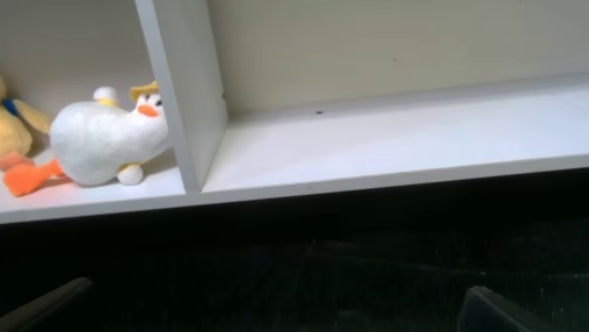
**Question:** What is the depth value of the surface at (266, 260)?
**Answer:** around 0.363 m

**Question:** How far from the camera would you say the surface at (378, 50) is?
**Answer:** around 0.444 m

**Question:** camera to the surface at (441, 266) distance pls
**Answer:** around 0.333 m

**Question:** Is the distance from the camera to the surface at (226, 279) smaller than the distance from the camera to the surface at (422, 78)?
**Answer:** yes

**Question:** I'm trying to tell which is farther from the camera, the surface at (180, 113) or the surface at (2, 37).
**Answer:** the surface at (2, 37)

